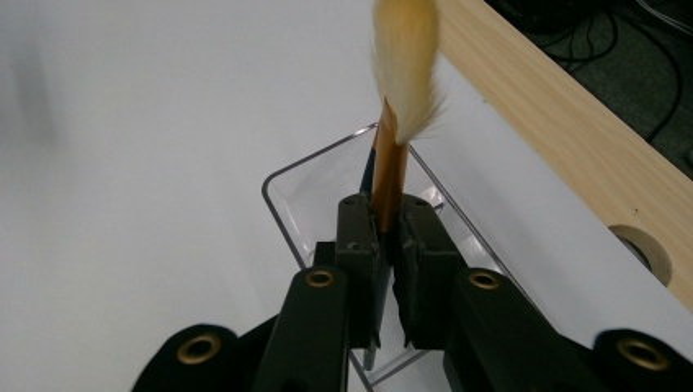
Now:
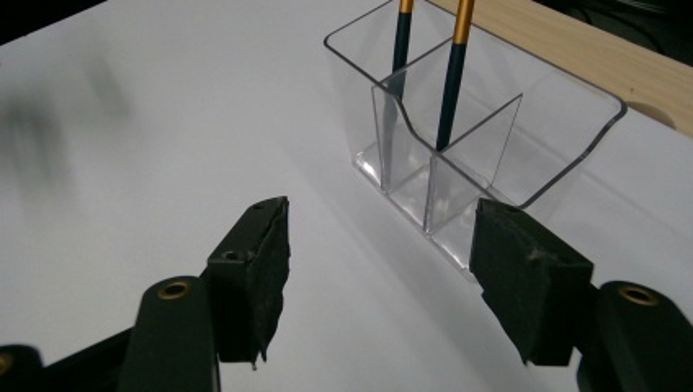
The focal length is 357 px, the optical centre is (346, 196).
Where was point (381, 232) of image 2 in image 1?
hidden
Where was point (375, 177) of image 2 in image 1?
hidden
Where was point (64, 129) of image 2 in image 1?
out of view
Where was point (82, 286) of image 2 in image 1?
out of view
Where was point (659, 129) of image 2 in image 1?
[652, 290]
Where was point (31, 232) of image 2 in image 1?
out of view
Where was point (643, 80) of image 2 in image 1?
[650, 200]
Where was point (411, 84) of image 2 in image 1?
hidden
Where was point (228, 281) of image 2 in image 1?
on the gripper
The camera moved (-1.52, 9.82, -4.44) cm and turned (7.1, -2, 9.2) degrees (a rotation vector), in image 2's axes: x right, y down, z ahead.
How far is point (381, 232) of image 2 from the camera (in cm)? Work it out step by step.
In image 1: hidden, so can't triangulate
Depth by eye ≈ 23.4 cm
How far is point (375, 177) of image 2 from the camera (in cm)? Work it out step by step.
In image 1: hidden, so can't triangulate
Depth by eye ≈ 24.3 cm
